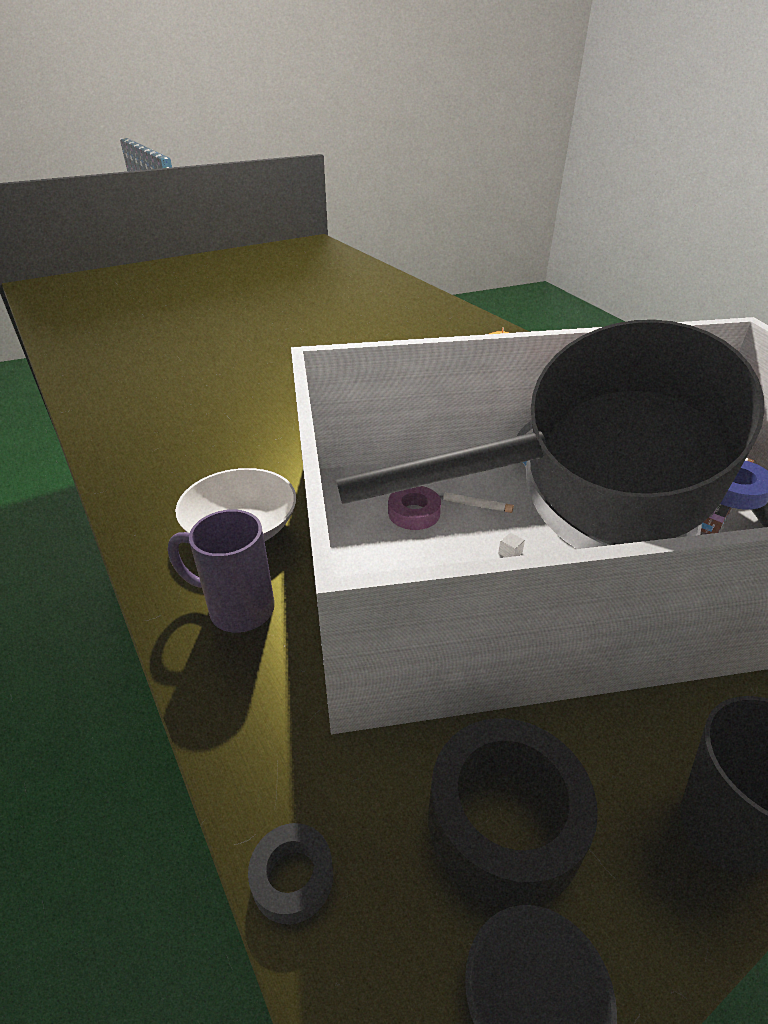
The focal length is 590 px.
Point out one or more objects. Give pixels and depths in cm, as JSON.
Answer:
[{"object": "mug", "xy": [231, 573], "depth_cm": 53.0}]

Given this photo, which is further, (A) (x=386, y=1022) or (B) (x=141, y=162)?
(B) (x=141, y=162)

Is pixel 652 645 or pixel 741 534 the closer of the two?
pixel 741 534

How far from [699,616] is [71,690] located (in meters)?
1.641

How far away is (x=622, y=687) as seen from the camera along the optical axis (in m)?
0.524

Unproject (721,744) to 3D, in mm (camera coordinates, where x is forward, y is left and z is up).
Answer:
(431, -246, -169)

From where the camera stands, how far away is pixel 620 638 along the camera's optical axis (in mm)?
477

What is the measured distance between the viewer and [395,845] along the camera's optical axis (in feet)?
1.400

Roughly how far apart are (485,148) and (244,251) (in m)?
2.700

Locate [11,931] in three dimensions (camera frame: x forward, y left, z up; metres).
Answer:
(1.181, 0.744, -0.838)

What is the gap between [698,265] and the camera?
10.343ft

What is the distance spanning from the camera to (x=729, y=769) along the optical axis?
44.5cm

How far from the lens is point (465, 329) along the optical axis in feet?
3.873

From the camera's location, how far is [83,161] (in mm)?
2888

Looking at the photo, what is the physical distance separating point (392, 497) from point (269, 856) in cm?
40.9

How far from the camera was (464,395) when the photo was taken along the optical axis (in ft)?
2.492

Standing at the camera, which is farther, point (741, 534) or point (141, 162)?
point (141, 162)

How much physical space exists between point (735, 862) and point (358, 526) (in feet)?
1.504
